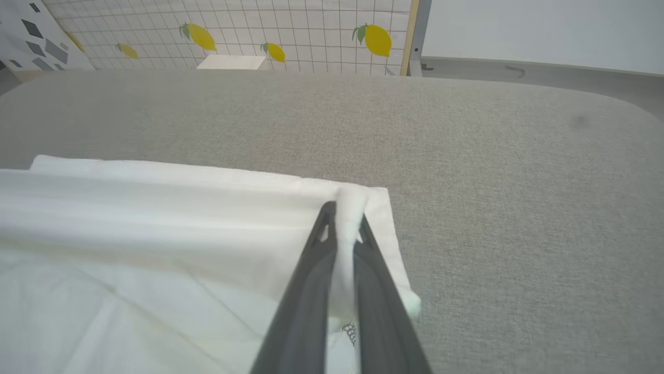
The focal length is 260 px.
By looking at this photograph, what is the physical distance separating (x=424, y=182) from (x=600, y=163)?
0.611 ft

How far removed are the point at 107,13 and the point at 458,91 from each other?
1174 millimetres

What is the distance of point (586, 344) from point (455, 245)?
0.097 metres

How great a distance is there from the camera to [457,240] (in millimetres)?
198

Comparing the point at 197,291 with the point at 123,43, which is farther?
the point at 123,43

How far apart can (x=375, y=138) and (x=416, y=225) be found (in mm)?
105

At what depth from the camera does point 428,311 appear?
0.169 m

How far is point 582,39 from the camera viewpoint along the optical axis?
0.804 meters

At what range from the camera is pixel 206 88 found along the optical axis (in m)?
0.353

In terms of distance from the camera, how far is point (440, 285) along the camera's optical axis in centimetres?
17.8

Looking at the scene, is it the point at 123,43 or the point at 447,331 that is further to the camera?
the point at 123,43

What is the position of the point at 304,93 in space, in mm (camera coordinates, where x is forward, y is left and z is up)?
(333, 37, 120)

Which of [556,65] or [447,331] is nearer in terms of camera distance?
[447,331]

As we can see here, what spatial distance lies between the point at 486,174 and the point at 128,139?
38.3 centimetres

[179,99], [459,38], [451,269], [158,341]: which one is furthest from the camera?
[459,38]

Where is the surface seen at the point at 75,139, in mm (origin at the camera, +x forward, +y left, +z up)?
(295, 309, 55)

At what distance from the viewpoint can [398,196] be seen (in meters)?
0.223

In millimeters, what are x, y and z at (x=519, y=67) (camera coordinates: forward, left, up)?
(921, -679, 431)

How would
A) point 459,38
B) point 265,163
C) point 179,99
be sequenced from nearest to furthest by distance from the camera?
point 265,163 < point 179,99 < point 459,38

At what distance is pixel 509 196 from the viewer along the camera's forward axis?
8.71 inches

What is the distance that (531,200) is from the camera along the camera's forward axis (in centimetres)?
21.9

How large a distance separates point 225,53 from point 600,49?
1.276m

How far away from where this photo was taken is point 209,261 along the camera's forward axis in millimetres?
165
